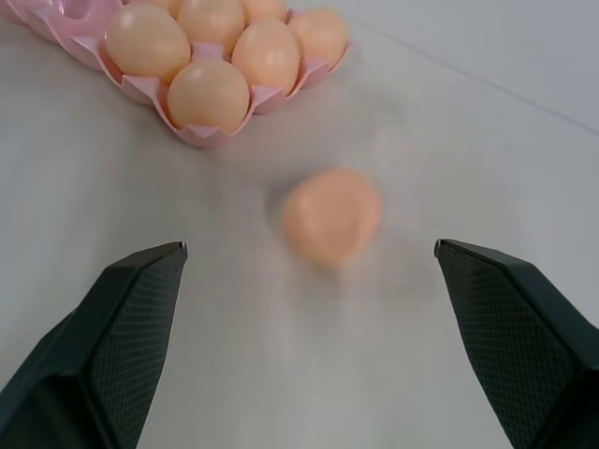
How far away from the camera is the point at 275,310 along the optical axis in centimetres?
16.0

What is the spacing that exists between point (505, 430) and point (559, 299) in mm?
28

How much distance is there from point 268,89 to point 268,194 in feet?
0.18

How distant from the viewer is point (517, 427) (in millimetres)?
68

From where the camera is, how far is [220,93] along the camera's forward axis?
0.556 ft

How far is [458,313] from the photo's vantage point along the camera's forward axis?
9.2 centimetres

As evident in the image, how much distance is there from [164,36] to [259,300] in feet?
0.44

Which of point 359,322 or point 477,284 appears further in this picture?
point 359,322

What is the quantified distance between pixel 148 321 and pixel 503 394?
72mm

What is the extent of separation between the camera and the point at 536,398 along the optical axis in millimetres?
63

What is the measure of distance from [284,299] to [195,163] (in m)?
0.09

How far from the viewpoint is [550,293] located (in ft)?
0.22

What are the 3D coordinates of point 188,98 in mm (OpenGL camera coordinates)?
(-49, 58, -169)

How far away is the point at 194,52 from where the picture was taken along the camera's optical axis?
192 mm

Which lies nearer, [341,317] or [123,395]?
[123,395]

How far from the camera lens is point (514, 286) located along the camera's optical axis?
0.07 meters

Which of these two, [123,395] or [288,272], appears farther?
[288,272]

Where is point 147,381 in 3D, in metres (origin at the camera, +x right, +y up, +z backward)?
(-0.030, -0.032, -0.074)

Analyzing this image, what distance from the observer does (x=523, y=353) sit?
0.07m

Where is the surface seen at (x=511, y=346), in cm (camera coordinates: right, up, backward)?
(4.1, -2.3, -6.9)
